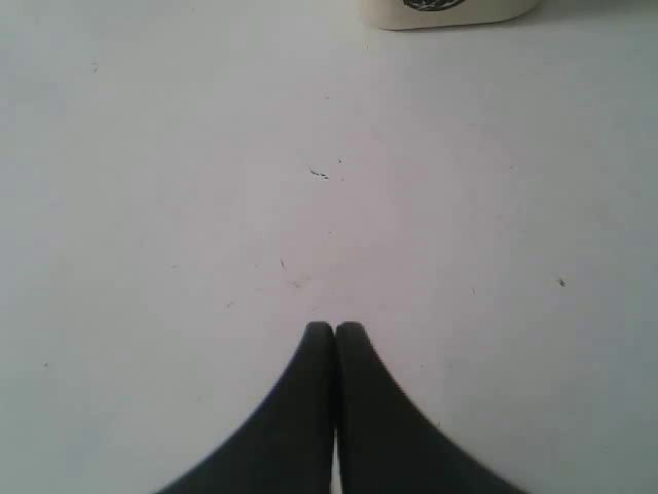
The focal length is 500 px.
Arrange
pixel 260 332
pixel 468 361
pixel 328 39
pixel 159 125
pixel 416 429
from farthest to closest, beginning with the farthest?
pixel 328 39 → pixel 159 125 → pixel 260 332 → pixel 468 361 → pixel 416 429

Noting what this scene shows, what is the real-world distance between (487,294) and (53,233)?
0.827 ft

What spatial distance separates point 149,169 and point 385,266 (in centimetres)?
17.6

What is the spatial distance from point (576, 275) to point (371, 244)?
9.9cm

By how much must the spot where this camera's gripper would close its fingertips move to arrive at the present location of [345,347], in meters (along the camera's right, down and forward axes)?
(0.002, -0.007, -0.019)

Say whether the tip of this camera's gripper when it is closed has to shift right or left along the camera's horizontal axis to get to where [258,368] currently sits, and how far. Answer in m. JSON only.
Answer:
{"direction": "left", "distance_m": 0.033}

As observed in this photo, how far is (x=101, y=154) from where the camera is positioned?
0.354 meters

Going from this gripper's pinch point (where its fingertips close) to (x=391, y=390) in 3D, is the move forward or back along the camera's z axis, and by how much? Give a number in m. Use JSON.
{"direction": "back", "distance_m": 0.033}

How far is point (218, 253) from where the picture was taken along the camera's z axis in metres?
0.280

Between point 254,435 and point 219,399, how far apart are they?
16.3 centimetres

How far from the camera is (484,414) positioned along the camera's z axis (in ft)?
0.671

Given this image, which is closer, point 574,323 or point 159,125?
point 574,323

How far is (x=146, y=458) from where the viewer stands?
21.2 cm

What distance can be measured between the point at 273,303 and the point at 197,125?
168 mm

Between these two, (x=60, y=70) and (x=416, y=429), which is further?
(x=60, y=70)

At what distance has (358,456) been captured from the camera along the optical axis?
67 mm

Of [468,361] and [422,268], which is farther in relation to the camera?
[422,268]

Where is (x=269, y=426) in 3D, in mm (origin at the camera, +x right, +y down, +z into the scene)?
(-8, 30, 75)

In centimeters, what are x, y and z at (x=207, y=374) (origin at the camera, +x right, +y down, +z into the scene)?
(-5.5, 6.9, 23.3)

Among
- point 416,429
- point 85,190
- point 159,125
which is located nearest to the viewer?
point 416,429

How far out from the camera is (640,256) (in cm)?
24.3

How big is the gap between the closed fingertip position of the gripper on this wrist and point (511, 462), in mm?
114

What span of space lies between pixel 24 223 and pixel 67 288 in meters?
0.070

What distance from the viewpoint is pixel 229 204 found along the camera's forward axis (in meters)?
0.305

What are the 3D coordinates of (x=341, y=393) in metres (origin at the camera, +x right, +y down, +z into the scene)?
(0.003, 0.030, 0.089)

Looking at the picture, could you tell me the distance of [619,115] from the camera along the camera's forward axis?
0.308 m

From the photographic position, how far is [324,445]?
0.071 metres
